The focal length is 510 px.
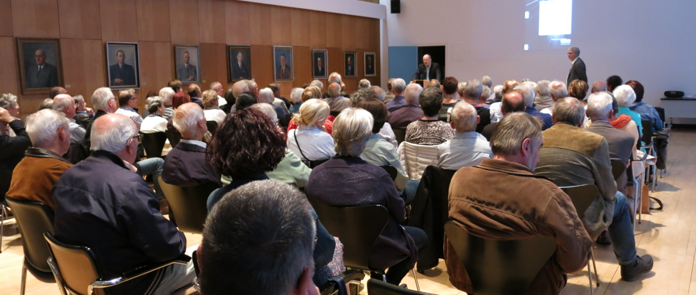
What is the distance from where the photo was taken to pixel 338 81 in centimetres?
961

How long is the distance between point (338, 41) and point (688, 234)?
38.4 ft

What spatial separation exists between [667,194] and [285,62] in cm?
958

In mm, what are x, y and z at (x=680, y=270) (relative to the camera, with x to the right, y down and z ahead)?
(2555, 945, 3896)

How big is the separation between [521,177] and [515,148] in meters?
0.20

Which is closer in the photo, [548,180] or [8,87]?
[548,180]

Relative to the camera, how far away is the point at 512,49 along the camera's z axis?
14.5m

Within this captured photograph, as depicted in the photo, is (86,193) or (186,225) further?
(186,225)

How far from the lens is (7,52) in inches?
318

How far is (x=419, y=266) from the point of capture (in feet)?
12.1

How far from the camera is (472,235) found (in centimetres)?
238

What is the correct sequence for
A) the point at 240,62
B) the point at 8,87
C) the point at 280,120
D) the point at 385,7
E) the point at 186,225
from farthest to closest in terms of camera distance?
the point at 385,7
the point at 240,62
the point at 8,87
the point at 280,120
the point at 186,225

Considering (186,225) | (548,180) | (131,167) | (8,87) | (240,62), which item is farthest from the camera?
(240,62)

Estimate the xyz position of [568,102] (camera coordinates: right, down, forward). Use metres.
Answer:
(1.52, -0.31, 3.50)

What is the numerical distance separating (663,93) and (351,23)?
8.61m

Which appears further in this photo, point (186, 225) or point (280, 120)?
point (280, 120)

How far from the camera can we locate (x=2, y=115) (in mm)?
4793

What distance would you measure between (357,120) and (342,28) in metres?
12.7

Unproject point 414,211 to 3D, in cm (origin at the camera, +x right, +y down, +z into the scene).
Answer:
(47, 45, 353)

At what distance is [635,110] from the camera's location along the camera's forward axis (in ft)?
21.1

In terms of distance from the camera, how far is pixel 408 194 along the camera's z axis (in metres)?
4.05

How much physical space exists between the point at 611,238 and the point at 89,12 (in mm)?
9139

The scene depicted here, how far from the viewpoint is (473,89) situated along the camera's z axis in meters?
5.90
